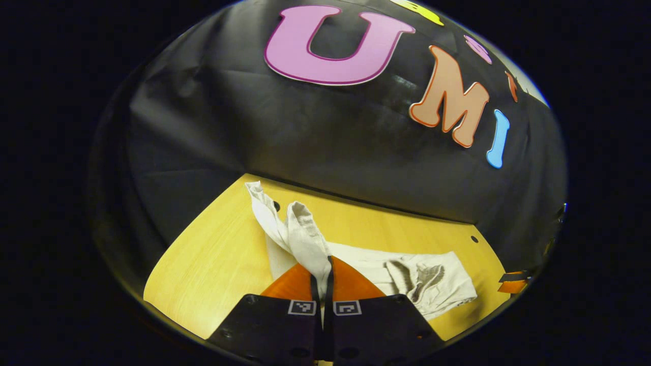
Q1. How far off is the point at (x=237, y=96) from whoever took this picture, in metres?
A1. Close to 0.282 metres.

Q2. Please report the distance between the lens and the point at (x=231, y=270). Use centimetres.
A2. The point at (x=231, y=270) sits about 20.6 centimetres away.

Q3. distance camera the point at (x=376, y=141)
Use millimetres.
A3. I'd say 381 millimetres.

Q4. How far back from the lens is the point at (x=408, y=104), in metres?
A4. Somewhere near 0.311 metres.

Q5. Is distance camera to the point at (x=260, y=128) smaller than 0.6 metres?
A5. Yep.

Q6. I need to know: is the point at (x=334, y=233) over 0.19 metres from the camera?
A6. Yep.

